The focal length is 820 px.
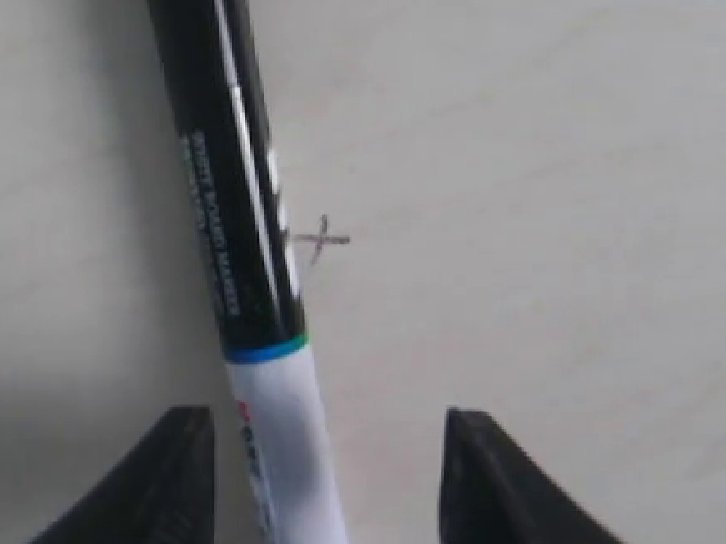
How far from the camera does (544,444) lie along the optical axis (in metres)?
0.156

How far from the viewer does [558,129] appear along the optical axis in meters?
0.141

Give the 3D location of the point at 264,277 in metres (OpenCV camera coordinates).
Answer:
(-0.015, 0.001, 0.125)

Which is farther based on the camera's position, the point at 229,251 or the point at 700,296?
the point at 700,296

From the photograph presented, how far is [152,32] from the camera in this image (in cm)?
13.3

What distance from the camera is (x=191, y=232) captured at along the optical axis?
14.1 cm

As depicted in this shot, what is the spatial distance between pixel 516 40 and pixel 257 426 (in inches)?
2.99

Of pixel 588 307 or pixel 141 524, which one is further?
pixel 588 307

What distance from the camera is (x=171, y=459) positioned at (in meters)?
0.097

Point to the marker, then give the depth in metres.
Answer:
(241, 206), 0.122 metres

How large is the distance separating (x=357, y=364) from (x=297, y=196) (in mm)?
33

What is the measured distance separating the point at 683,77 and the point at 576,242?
32 mm

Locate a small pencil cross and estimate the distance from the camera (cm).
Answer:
[327,237], 14.3 cm

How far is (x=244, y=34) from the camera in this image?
0.397 feet

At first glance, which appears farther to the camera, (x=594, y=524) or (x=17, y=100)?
(x=17, y=100)

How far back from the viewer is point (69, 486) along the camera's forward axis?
6.00 inches

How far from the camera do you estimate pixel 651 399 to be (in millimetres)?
155

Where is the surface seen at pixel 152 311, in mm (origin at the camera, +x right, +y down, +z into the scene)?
(-37, 7, 145)
